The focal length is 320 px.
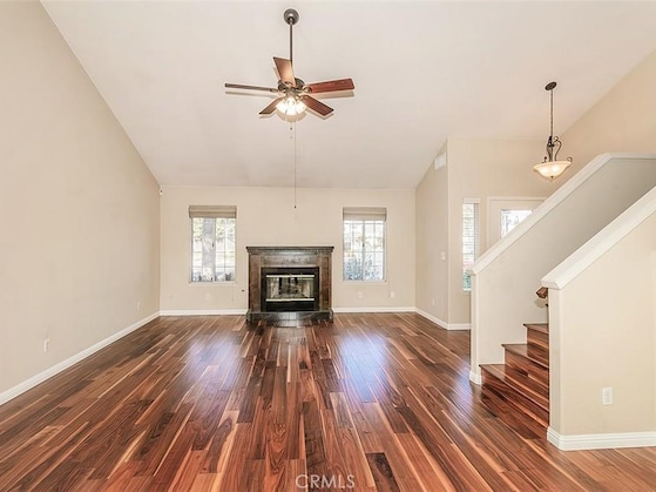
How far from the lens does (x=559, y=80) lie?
14.3 ft

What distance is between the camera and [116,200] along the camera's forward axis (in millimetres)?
4671

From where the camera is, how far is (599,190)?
319cm

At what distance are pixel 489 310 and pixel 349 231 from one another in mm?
3910

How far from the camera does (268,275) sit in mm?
6379

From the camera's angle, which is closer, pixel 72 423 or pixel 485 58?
pixel 72 423

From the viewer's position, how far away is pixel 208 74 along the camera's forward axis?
3.98m

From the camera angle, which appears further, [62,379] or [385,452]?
[62,379]

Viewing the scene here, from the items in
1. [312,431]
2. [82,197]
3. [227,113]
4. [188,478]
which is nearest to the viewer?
[188,478]

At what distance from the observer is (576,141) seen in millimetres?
5223

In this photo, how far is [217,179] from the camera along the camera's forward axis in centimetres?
626

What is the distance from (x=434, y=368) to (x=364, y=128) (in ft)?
11.7

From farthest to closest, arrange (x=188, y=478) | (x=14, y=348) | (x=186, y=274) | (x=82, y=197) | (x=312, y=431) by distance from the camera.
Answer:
(x=186, y=274) → (x=82, y=197) → (x=14, y=348) → (x=312, y=431) → (x=188, y=478)

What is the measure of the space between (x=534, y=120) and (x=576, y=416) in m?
4.47

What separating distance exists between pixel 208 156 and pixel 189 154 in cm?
31

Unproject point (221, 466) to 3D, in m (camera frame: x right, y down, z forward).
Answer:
(-0.65, 1.34, 1.95)

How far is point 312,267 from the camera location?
21.2 feet

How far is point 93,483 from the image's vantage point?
1803 mm

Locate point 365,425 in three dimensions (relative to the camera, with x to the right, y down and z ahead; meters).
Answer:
(0.28, 1.34, 2.42)

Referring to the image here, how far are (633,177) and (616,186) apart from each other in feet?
0.56

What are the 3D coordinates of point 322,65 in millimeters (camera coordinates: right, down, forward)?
(-74, -2174, 3881)

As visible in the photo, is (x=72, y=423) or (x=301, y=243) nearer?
(x=72, y=423)

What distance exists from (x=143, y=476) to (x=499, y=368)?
3.06 meters
